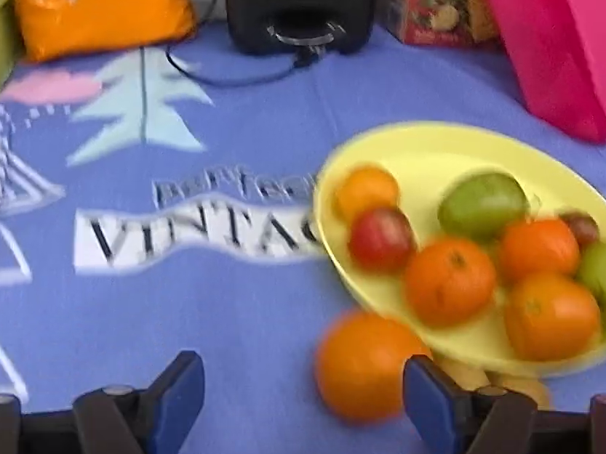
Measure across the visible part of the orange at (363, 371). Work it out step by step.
Actual size ≈ 4.2 cm
Endpoints: (340, 416), (391, 319)
Apparent size = √((391 − 340)² + (416 − 319)²) = 110 px
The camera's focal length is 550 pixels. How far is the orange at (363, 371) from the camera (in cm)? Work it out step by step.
Depth = focal length × actual size ÷ apparent size = 550 × 4.2 ÷ 110 = 21.0 cm
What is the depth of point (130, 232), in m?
0.28
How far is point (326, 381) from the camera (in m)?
0.20
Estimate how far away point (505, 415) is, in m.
0.09
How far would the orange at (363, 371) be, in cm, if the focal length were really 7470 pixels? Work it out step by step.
Depth = focal length × actual size ÷ apparent size = 7470 × 4.2 ÷ 110 = 285.2 cm
